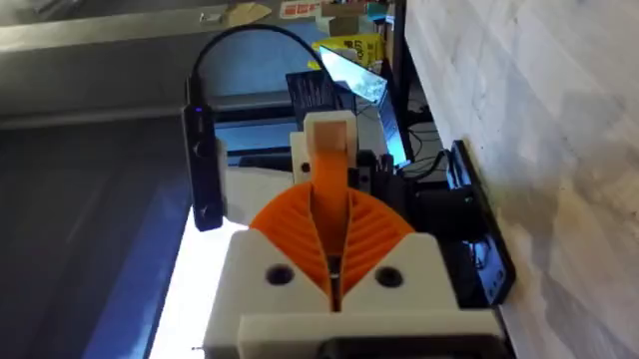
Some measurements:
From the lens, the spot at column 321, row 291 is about ten centimetres away.
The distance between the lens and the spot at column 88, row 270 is one hundred eighty-five centimetres.
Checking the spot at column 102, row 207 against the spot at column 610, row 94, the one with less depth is the spot at column 610, row 94.
